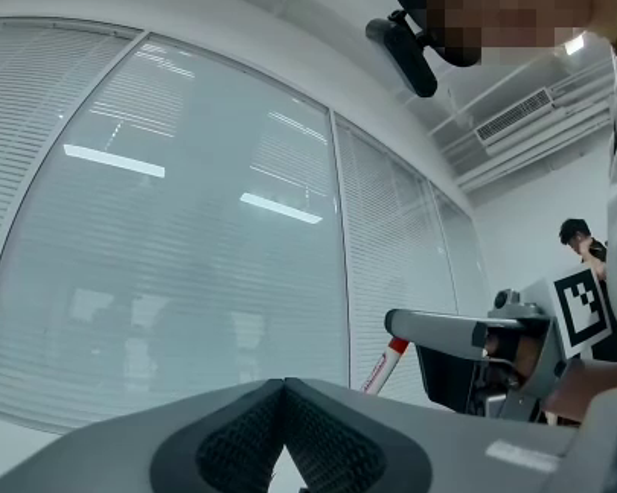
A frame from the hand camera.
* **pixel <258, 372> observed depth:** 575 mm
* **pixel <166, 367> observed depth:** 448 mm
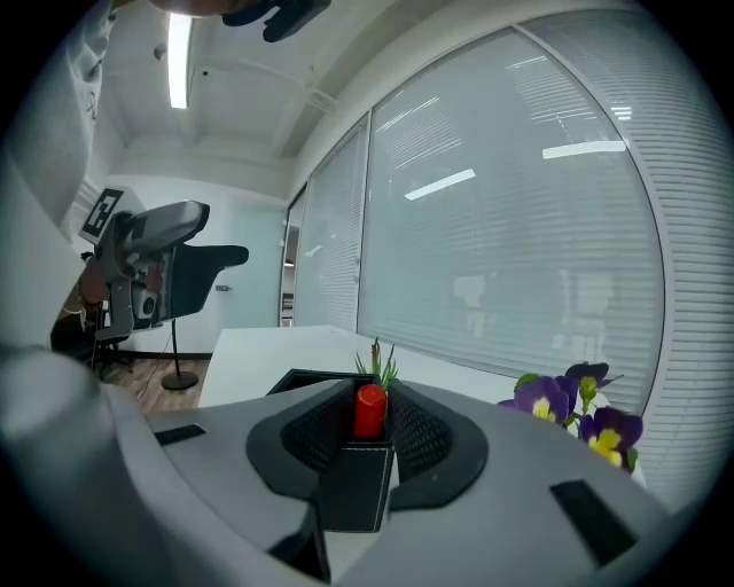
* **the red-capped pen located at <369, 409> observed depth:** 88 mm
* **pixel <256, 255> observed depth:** 2186 mm
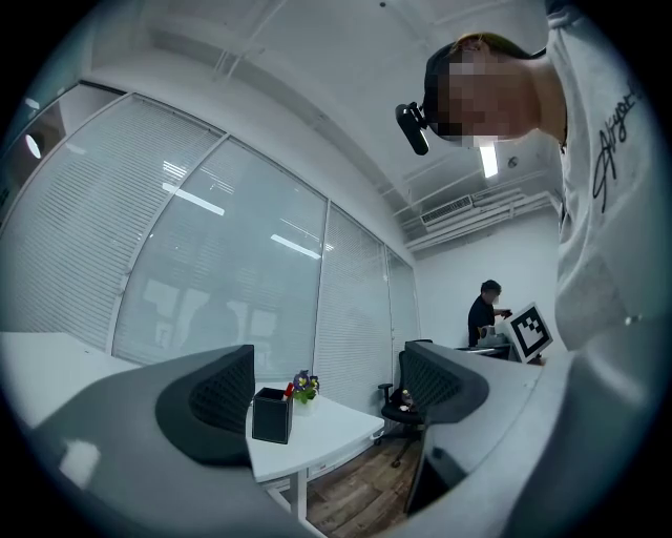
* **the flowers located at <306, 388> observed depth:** 423 mm
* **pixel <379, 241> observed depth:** 2135 mm
